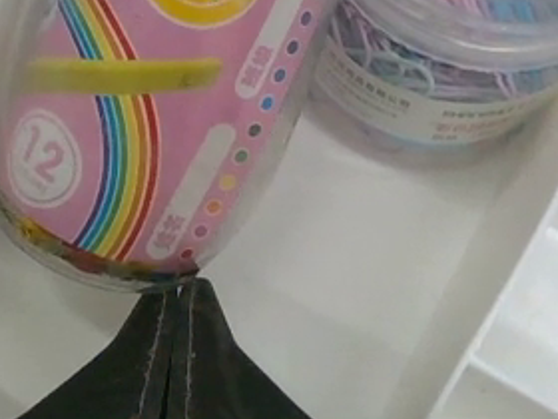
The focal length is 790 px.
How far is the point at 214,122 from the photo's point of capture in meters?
0.120

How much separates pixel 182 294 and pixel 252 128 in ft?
0.100

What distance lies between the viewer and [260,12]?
114 mm

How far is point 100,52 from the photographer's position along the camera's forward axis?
113 mm

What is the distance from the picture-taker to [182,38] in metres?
0.112

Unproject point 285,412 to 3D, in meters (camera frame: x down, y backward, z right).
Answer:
(0.022, -0.085, 0.001)

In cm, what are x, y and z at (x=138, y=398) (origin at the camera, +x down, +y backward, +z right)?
(2.1, -8.9, -1.6)

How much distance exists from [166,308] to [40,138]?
0.033 meters

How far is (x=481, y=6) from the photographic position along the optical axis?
5.80 inches

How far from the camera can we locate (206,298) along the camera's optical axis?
0.428 ft

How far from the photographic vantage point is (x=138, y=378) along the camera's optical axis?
0.310 feet

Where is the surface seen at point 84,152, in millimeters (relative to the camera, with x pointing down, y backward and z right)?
(-9, -118, -30)

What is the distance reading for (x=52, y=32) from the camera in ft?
0.381

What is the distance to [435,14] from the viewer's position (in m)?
0.149
